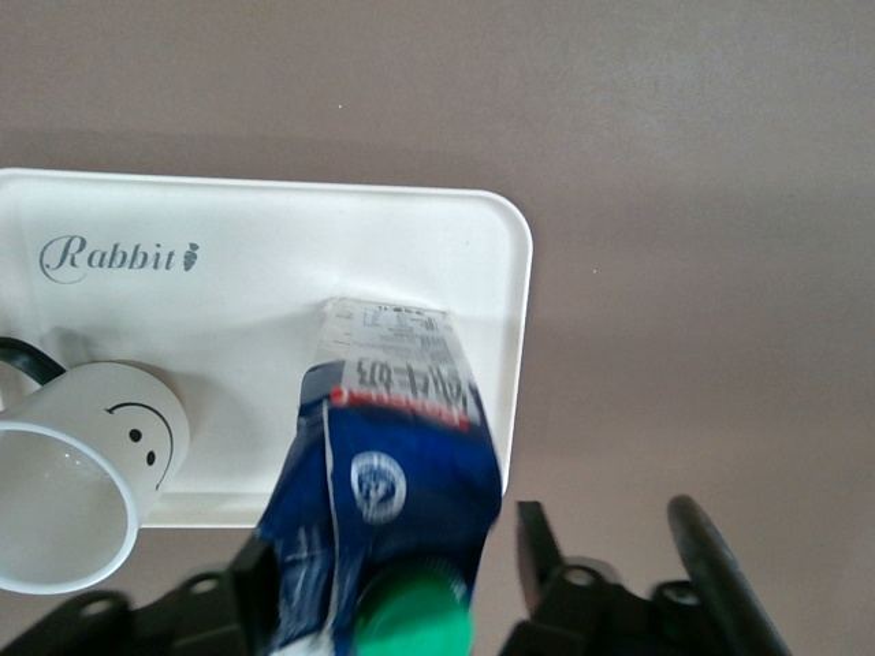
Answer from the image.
Relative to where the hand is now, is the cup left or right?
Left.
How distant is the black handle located at 17,351 from the gripper fingertips?
10.3 inches.
Calculate the gripper-frame translation, excluding approach, that aligns the gripper with the tray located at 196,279.
Left: 5.0 inches, up: 2.8 inches.
What's the left-right, up-down, front-back correction to get the jaws on the green cap?
Right: 0.2 inches, down: 0.4 inches, back: 1.1 inches.
How far off is the cup from whoever took this picture?
9.5 inches.
Would moving the gripper 9.2 inches in its pointing direction leave it still before the tray?
No.
